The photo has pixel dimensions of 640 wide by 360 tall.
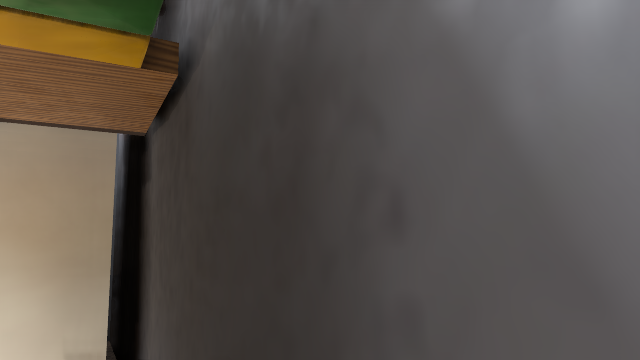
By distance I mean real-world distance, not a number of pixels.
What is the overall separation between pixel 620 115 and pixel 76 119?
123.3 centimetres

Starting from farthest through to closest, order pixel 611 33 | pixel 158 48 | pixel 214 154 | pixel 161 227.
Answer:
1. pixel 161 227
2. pixel 158 48
3. pixel 214 154
4. pixel 611 33

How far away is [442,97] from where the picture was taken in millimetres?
259

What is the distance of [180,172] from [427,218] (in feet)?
2.537

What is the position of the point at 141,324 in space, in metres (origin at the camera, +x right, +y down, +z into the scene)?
(-0.568, 0.460, 1.342)

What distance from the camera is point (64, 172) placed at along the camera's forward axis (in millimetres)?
1258

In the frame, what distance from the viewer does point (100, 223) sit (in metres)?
1.284

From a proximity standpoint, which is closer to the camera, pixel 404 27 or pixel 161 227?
pixel 404 27

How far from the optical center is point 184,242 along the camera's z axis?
864mm

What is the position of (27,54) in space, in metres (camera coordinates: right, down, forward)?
(-0.526, -0.226, 0.758)

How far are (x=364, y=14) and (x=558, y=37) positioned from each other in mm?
173

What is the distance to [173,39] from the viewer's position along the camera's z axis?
111.1 centimetres

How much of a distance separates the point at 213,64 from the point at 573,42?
0.642 metres

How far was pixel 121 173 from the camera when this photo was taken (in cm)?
235.3

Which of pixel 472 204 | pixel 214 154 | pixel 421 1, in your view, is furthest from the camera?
pixel 214 154

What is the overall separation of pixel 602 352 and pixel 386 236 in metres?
0.146

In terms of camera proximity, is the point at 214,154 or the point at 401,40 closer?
the point at 401,40

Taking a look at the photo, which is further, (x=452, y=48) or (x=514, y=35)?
(x=452, y=48)

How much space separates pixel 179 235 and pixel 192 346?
9.68 inches

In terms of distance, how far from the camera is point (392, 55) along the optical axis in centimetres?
30.4

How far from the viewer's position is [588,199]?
18.1 cm

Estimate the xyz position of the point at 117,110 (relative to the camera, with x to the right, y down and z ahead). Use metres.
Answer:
(-0.511, -0.175, 1.065)

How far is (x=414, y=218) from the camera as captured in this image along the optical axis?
274mm
